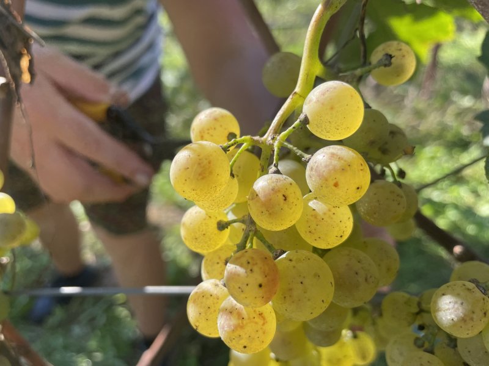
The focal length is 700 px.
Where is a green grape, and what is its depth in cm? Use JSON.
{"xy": [302, 285], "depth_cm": 16.0}
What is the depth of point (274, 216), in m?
0.156
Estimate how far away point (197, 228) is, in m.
0.175
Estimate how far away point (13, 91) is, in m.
0.168
